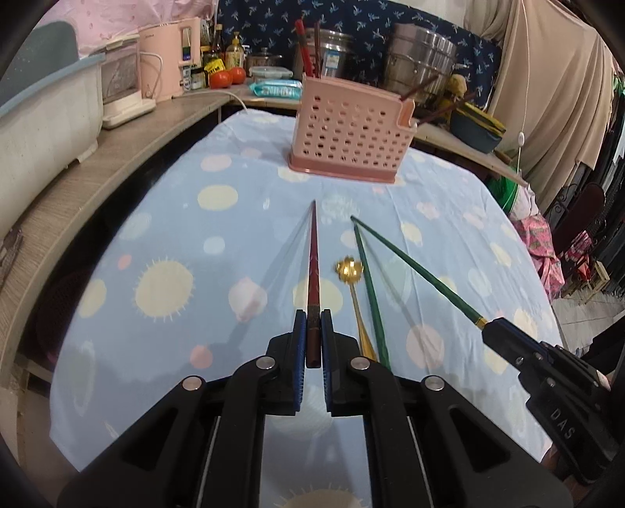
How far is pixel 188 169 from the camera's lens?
31.0cm

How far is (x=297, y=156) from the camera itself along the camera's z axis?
338mm

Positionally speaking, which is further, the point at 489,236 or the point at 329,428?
the point at 489,236

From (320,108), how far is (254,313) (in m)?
0.264

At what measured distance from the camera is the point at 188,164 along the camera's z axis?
1.047ft

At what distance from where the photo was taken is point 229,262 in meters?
0.225

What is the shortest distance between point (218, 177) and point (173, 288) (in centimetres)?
17.9

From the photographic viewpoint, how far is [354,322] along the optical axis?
0.209 m

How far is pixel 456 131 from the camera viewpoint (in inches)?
27.74

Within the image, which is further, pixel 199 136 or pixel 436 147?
pixel 436 147

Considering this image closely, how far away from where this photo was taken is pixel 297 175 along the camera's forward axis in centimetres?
33.8

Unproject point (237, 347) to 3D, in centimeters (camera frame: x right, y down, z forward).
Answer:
(-6.0, 7.5, 17.5)

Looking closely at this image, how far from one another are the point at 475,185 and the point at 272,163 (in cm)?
50.4

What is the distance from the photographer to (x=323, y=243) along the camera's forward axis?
26.3cm

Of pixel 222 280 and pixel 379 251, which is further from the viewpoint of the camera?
pixel 379 251

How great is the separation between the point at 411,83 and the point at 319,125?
2.109 ft

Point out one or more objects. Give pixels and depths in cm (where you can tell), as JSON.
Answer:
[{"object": "white tub", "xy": [35, 129]}, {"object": "pink kettle", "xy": [168, 63]}, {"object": "wooden counter", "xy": [78, 184]}, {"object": "dark red chopstick", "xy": [313, 258]}, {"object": "pink perforated utensil basket", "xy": [350, 131], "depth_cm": 30.6}]

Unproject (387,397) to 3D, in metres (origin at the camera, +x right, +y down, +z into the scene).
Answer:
(0.022, 0.044, 0.061)
